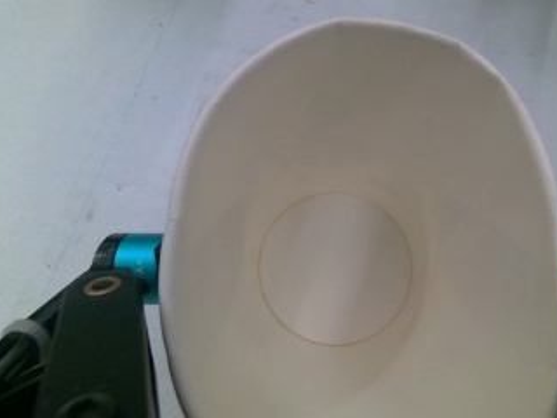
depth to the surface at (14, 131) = 0.211 meters
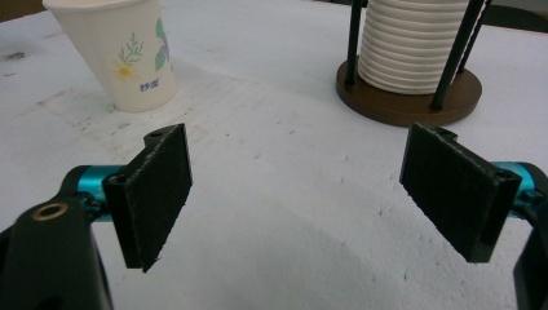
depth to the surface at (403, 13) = 0.171 meters
